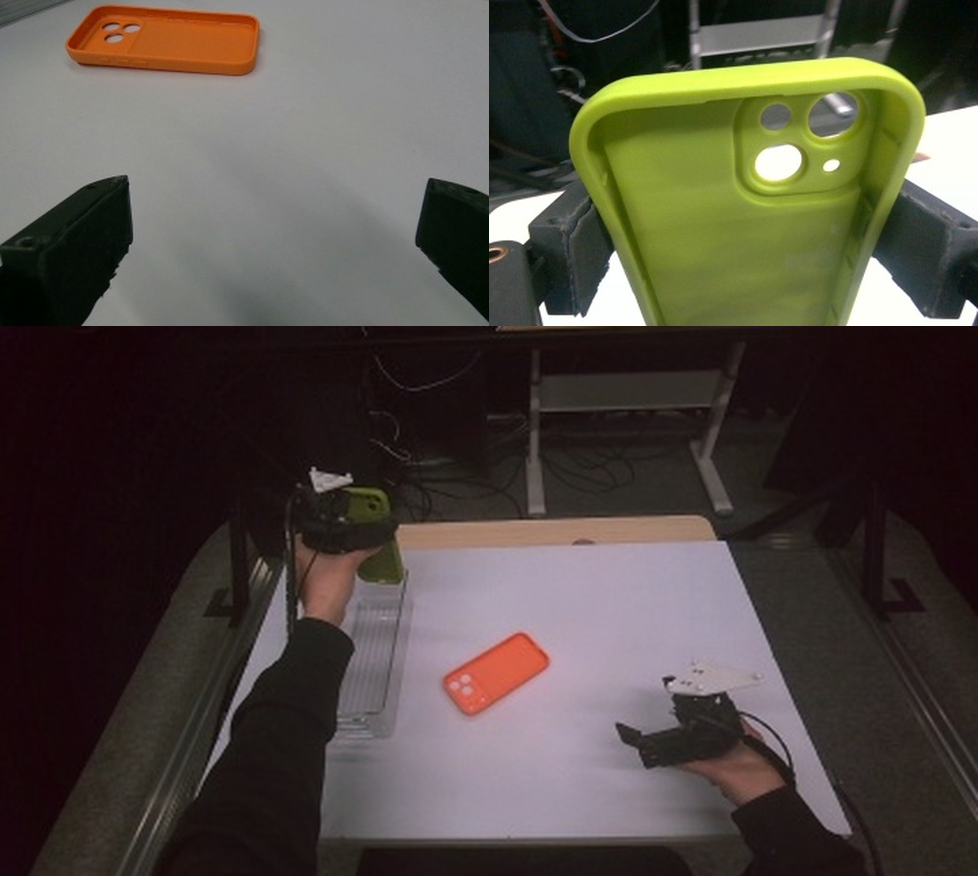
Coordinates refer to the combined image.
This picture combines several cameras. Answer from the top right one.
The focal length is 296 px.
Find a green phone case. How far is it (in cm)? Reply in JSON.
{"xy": [745, 204], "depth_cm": 7.9}
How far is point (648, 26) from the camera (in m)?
1.23
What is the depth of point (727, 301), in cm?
10.0
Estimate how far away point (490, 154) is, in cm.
106.3
